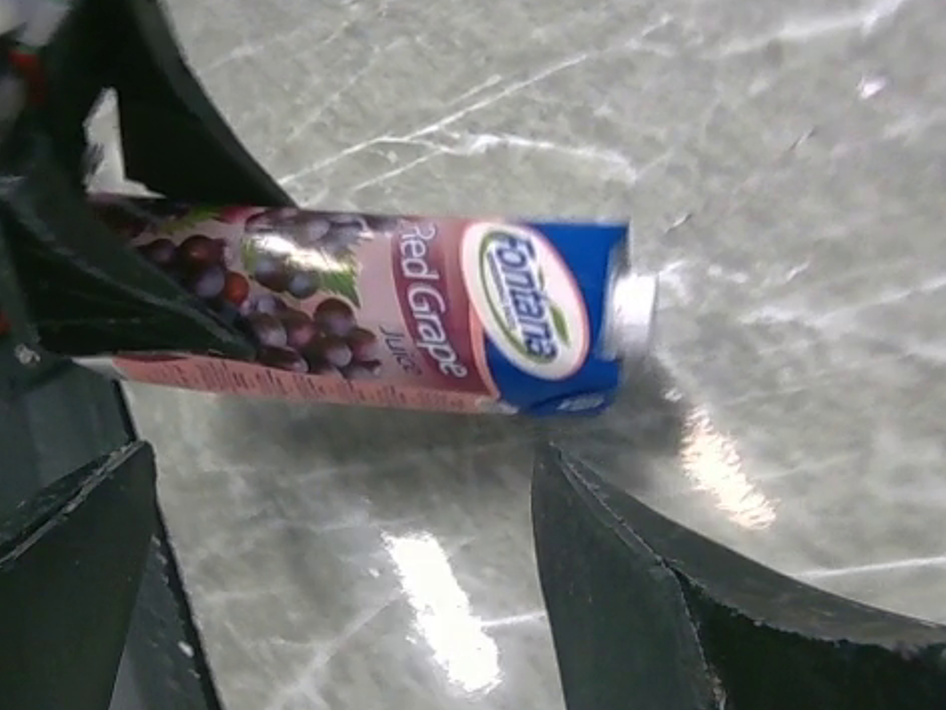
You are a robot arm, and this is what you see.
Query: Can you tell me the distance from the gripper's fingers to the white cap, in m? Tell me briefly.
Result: Looks like 0.175 meters.
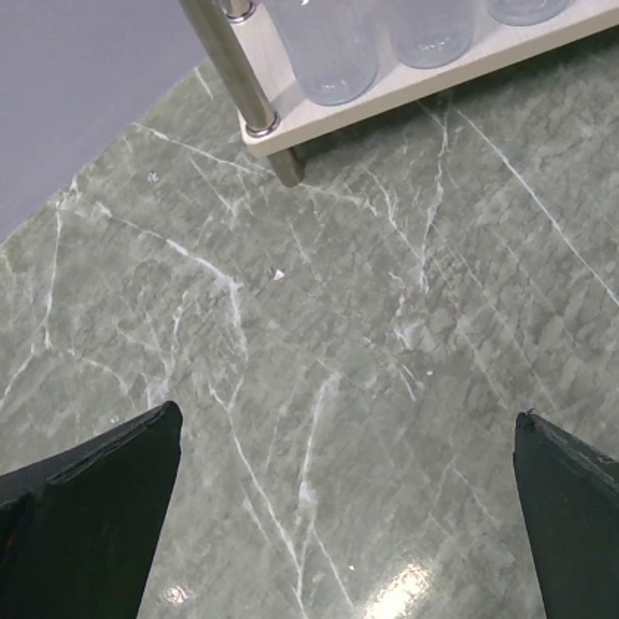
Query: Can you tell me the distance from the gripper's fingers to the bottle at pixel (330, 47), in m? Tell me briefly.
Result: Looks like 0.367 meters.
